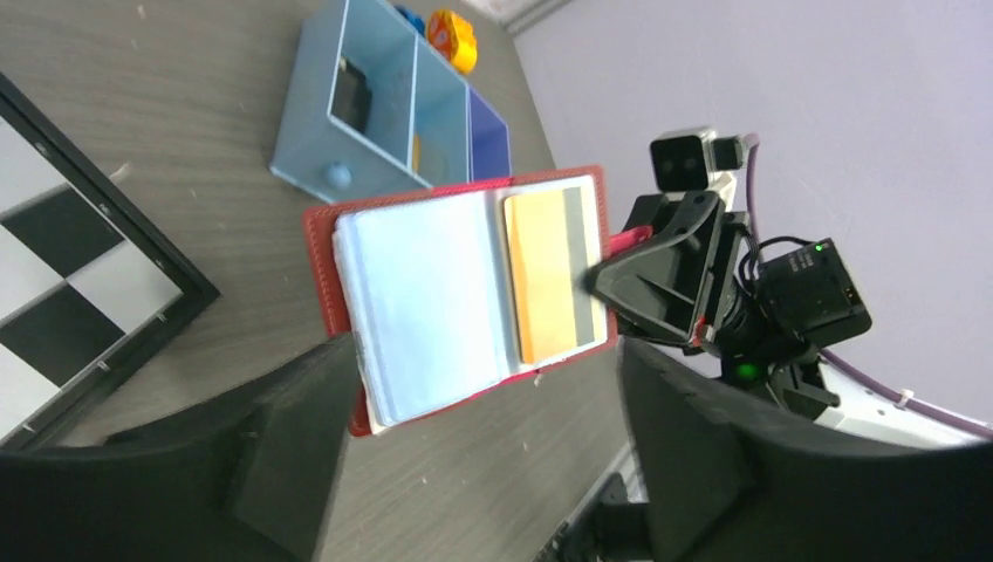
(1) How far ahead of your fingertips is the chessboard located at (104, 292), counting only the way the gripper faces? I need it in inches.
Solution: About 2.8 in.
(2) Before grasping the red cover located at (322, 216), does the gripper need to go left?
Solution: Yep.
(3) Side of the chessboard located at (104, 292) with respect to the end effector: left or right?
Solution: left
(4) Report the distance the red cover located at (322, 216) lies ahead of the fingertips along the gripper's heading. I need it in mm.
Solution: That'd be 65 mm.
